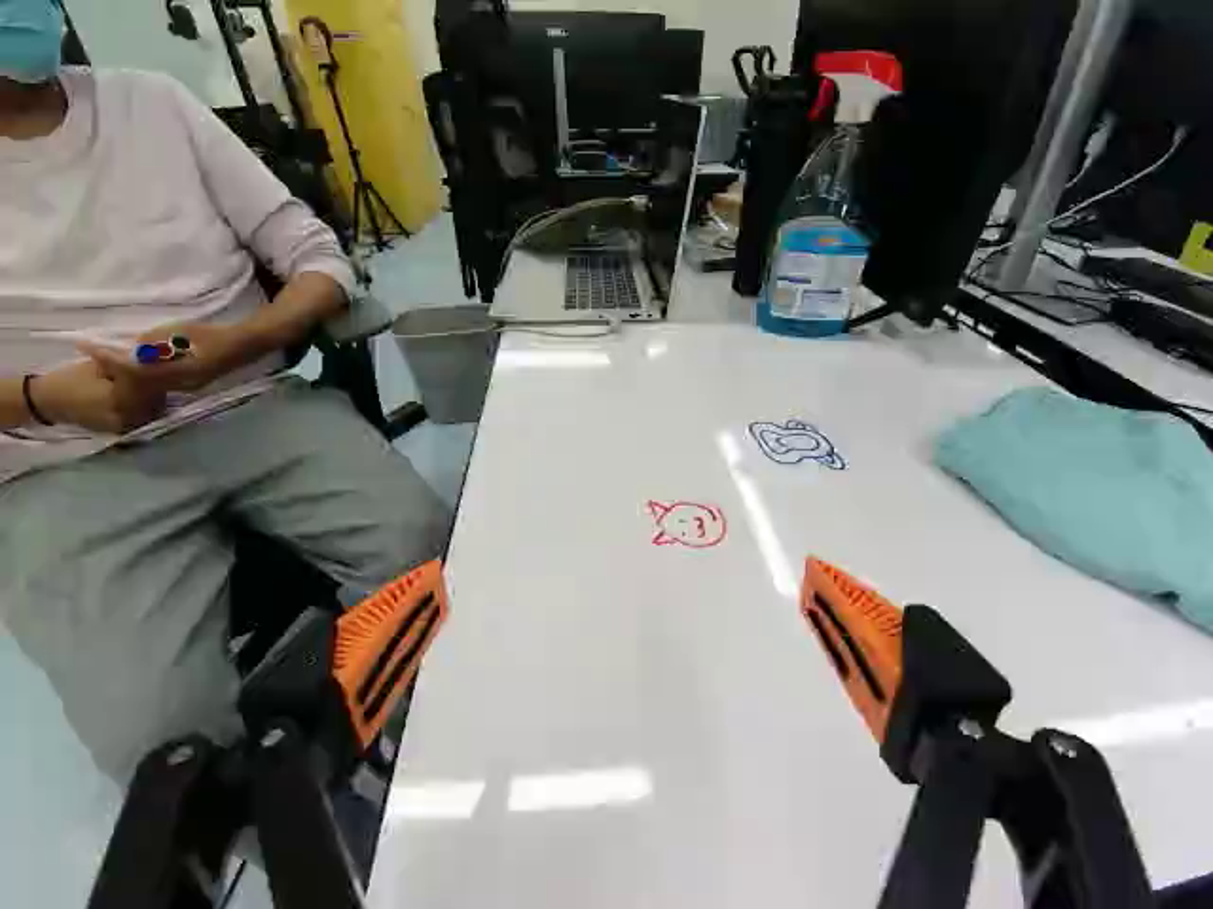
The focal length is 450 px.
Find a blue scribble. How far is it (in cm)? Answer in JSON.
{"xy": [789, 444], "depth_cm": 38.7}
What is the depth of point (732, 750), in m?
0.203
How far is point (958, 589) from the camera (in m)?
0.272
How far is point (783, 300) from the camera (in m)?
0.539
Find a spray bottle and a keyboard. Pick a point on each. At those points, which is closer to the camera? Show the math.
Spray bottle: at (819, 256), depth ≈ 50.1 cm
Keyboard: at (599, 283), depth ≈ 65.7 cm
Comparison: 50.1 < 65.7
Answer: spray bottle
